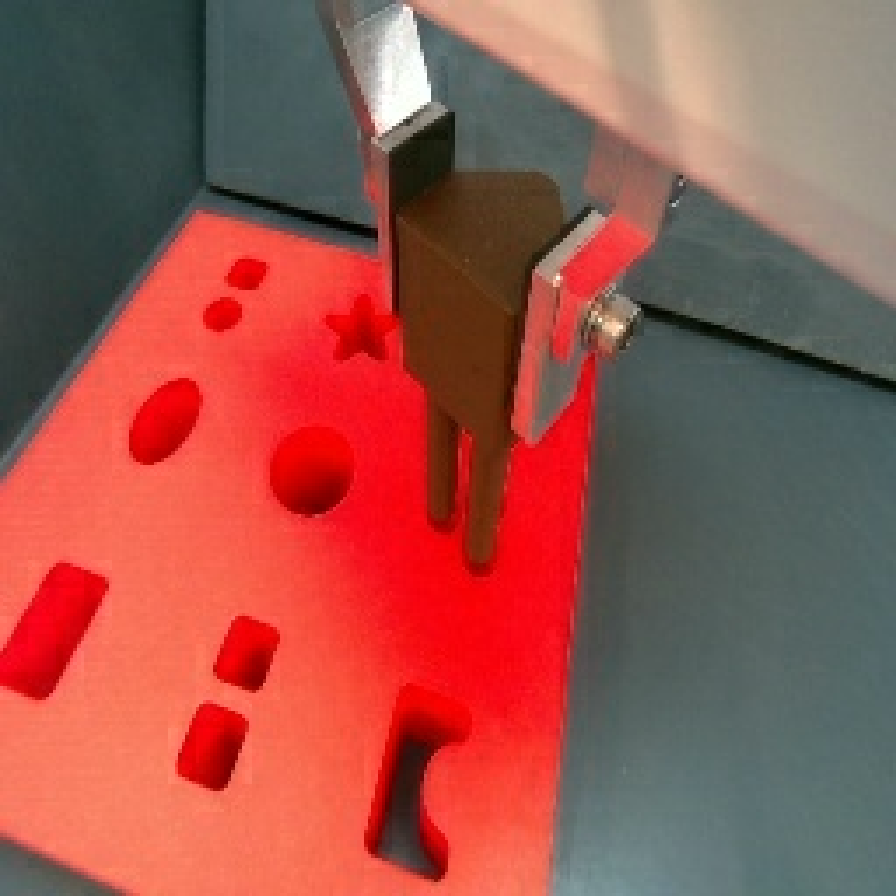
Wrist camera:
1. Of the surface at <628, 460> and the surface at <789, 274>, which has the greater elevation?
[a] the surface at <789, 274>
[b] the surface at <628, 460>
[a] the surface at <789, 274>
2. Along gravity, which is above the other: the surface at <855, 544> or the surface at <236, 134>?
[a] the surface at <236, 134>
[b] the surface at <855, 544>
[a] the surface at <236, 134>
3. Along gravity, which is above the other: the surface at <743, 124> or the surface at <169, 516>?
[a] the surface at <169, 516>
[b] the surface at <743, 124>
[b] the surface at <743, 124>
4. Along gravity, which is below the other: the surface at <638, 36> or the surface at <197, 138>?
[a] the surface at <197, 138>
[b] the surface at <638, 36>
[a] the surface at <197, 138>
